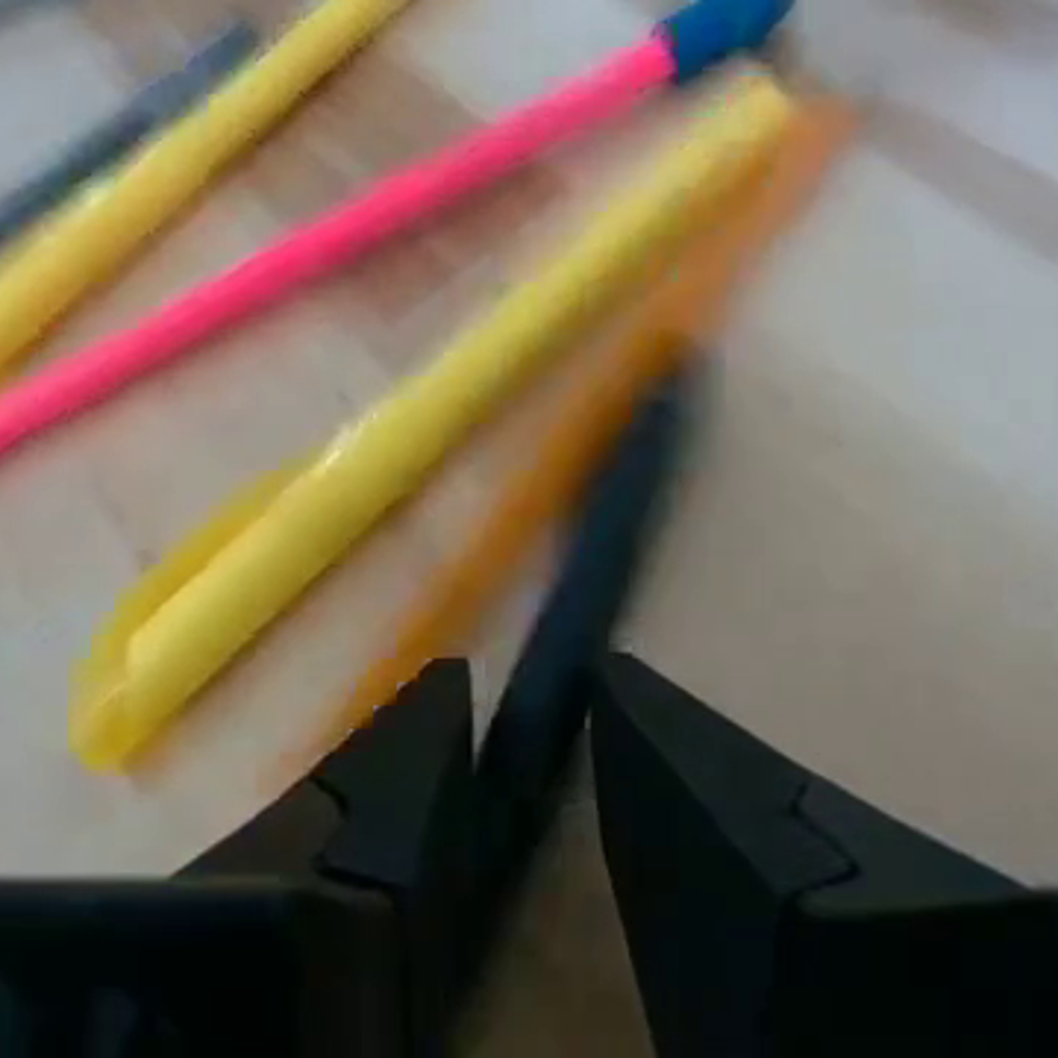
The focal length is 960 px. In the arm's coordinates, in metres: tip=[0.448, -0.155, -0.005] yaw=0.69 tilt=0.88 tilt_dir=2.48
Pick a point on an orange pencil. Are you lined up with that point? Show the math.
Orange pencil: at (683, 310)
Going straight down, the gripper lands at: (538, 705)
Offset right in the image ≈ 0.023 m
Offset up in the image ≈ 0.059 m
Image right, in the arm's axes = (cos(yaw), sin(yaw)) = (cos(0.69), sin(0.69)) = (0.771, 0.637)
Image up, in the arm's axes = (-sin(yaw), cos(yaw)) = (-0.637, 0.771)
Move = offset right × image right + offset up × image up = 0.023 × (0.771, 0.637) + 0.059 × (-0.637, 0.771) = (-0.020, 0.060) m
Target = tip + move = (0.448, -0.155) + (-0.020, 0.060) = (0.428, -0.095) m
Distance to move = √((-0.020)² + 0.060²) = 0.063 m
Lined up (within 0.02 m)? 0.063 ≥ 0.02, so no
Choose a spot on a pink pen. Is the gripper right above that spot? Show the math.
Pink pen: at (683, 42)
Going straight down, the gripper lands at: (538, 705)
Offset right in the image ≈ 0.029 m
Offset up in the image ≈ 0.106 m
Image right, in the arm's axes = (cos(yaw), sin(yaw)) = (cos(0.69), sin(0.69)) = (0.771, 0.637)
Image up, in the arm's axes = (-sin(yaw), cos(yaw)) = (-0.637, 0.771)
Move = offset right × image right + offset up × image up = 0.029 × (0.771, 0.637) + 0.106 × (-0.637, 0.771) = (-0.045, 0.100) m
Target = tip + move = (0.448, -0.155) + (-0.045, 0.100) = (0.403, -0.055) m
Distance to move = √((-0.045)² + 0.100²) = 0.110 m
Lined up (within 0.02 m)? 0.110 ≥ 0.02, so no
